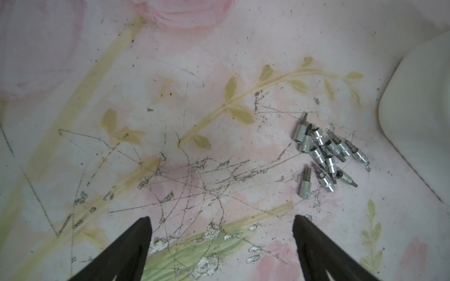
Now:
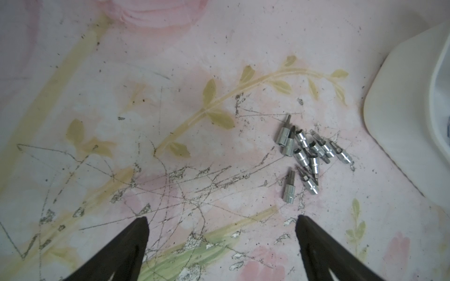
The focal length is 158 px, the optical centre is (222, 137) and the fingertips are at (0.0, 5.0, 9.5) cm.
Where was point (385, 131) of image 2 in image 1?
[401, 133]
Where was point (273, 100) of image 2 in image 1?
[291, 98]
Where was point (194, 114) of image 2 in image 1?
[216, 108]
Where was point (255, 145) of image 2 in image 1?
[272, 141]
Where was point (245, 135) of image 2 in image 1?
[263, 130]
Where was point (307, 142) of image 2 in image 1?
[323, 140]
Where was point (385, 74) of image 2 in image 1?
[401, 77]
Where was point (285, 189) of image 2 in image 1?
[301, 186]
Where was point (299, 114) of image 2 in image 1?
[315, 113]
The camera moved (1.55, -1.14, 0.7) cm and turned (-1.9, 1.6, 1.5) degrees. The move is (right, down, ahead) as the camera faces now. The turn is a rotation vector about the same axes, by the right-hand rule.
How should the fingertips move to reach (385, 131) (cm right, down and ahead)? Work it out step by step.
Same point in image 1: (401, 133)
Lens distortion: small
With the camera's turn undone = (401, 133) rotated by (1.9, -1.6, -1.5) degrees = (391, 123)
Parallax in y = 123 - 131 = -8 px, too small to triangulate
Estimated depth ≈ 18.7 cm
Right of the camera = (x - centre x) * depth / focal length = (385 - 222) * 18.7 / 158 = 19.3 cm
Down from the camera = (y - centre y) * depth / focal length = (131 - 137) * 18.7 / 158 = -0.7 cm
Offset = (right, down, depth) - fingertips = (19.3, -0.7, 18.7) - (0.0, 5.0, 9.5) = (19.3, -5.7, 9.2) cm
Would the fingertips close on that exact spot? no
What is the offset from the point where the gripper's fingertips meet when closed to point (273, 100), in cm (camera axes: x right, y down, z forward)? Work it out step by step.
Same point in image 1: (291, 98)
Lens distortion: small
With the camera's turn undone = (291, 98) rotated by (1.9, -1.6, -1.5) degrees = (285, 91)
Parallax in x = 285 - 273 = 12 px
Pixels from centre = 285 - 222 = 63 px
Depth = (focal length * move right - pixels from centre * move ahead) / parallax = (158 * 1.55 - 63 * 0.7) / 12 = (244.9 - 44.1) / 12 = 200.8 / 12 = 16.7 cm
Right of the camera ≈ 5.5 cm
Down from the camera ≈ -3.6 cm
Offset = (right, down, depth) - fingertips = (5.5, -3.6, 16.7) - (0.0, 5.0, 9.5) = (5.5, -8.6, 7.2) cm
Would the fingertips close on that exact spot? no
